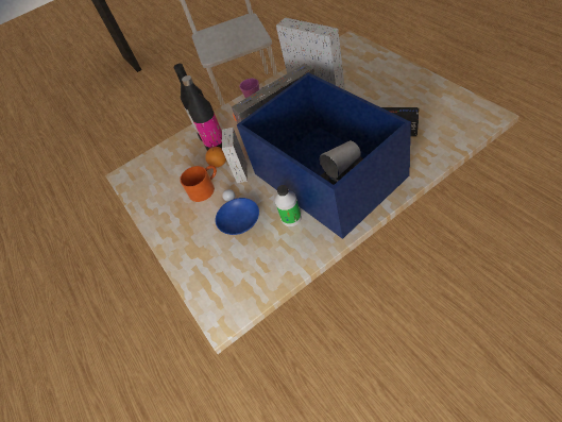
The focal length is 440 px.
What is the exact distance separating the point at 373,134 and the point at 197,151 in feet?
2.126

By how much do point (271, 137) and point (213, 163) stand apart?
0.223 metres

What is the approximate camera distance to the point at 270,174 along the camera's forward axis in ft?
4.455

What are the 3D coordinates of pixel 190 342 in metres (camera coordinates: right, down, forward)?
(-0.405, 0.591, 2.029)

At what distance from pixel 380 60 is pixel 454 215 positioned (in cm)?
87.9

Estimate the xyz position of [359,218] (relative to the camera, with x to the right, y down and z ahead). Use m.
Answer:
(0.224, 0.020, 1.249)

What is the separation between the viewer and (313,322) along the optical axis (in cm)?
196.0

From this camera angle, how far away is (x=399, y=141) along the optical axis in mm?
1176

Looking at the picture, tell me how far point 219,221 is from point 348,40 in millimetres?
1008

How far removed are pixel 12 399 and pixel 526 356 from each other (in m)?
2.193

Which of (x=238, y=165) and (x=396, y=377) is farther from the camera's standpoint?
(x=396, y=377)

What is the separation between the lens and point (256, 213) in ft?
4.411

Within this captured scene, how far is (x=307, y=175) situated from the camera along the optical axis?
1142 mm

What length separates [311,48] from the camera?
1424mm

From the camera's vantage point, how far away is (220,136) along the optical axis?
1523 millimetres

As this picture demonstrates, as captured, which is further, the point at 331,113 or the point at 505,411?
the point at 505,411

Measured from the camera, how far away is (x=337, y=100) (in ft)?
4.405

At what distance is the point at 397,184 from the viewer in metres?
1.305

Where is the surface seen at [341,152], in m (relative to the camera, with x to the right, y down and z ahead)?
(0.169, -0.164, 1.217)

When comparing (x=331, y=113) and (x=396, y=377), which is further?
(x=396, y=377)

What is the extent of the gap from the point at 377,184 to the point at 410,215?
1047mm
